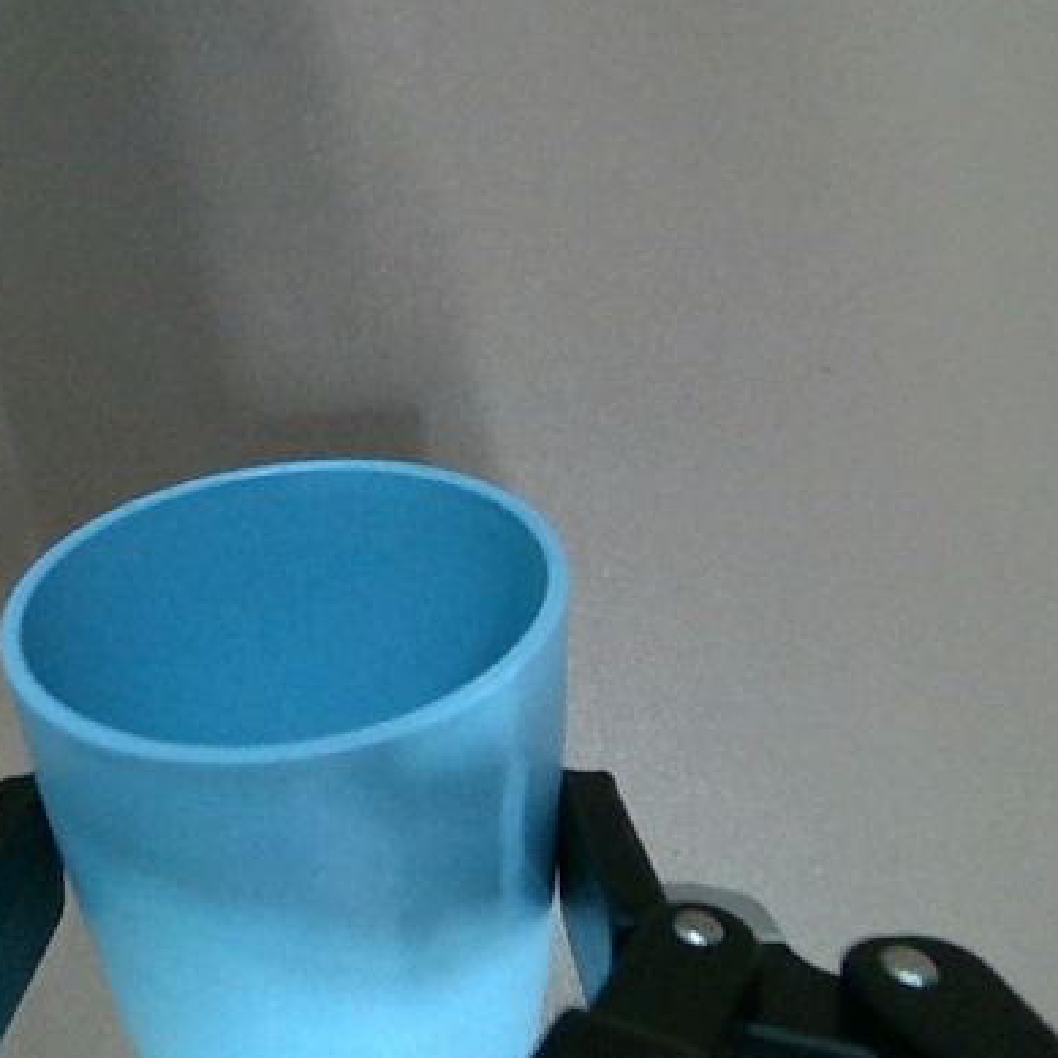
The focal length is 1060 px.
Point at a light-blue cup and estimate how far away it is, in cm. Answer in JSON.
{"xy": [284, 670], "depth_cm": 17.3}
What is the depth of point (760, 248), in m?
0.212
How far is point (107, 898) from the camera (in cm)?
12.3
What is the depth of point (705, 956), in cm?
10.5
